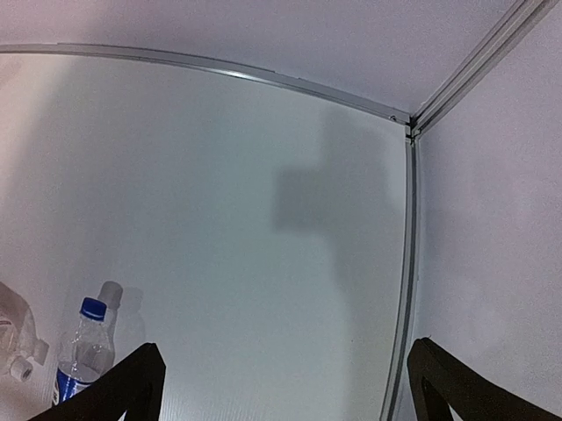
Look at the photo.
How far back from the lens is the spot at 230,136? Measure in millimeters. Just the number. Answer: 429
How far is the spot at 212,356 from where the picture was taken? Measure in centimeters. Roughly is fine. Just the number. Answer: 33
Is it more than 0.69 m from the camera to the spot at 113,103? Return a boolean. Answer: False
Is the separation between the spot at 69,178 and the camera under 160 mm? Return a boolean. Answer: False
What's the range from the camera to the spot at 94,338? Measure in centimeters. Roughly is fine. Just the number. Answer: 31
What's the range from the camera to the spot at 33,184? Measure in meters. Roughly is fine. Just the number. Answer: 0.35
